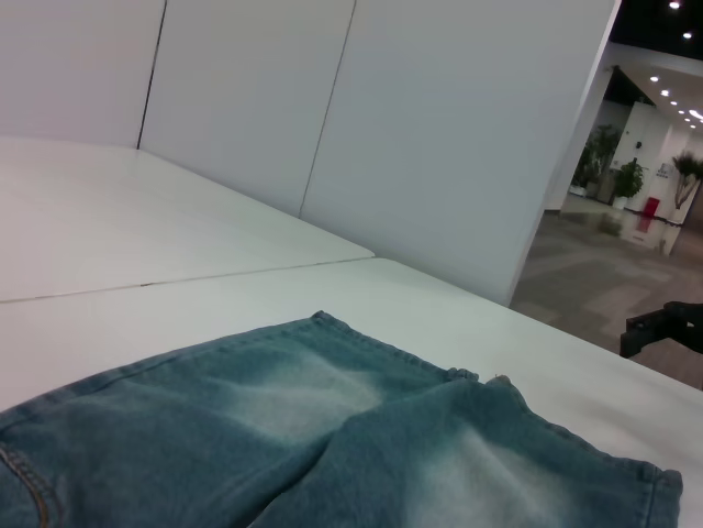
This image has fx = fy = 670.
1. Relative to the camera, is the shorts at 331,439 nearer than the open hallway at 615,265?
yes
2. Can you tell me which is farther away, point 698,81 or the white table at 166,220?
point 698,81
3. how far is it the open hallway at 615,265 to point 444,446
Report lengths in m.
5.74
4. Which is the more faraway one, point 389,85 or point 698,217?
point 698,217
